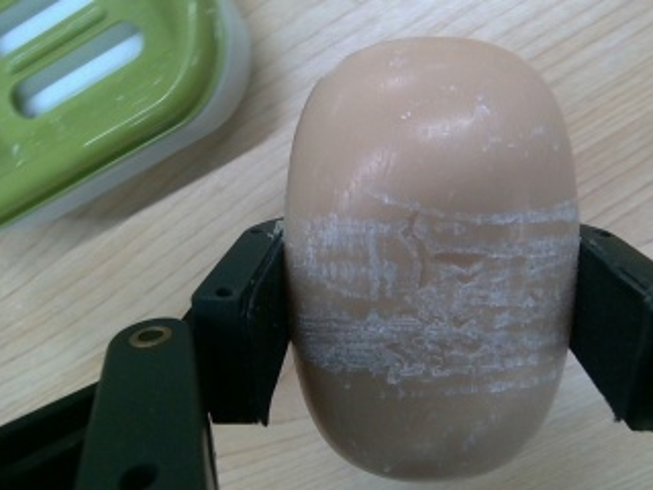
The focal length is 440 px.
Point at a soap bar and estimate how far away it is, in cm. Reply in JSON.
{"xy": [431, 203], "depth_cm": 6.4}
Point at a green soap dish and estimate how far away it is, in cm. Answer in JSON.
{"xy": [92, 82], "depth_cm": 12.3}
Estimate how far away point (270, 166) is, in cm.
13.2
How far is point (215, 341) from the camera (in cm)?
6.7
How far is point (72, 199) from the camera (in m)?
0.114
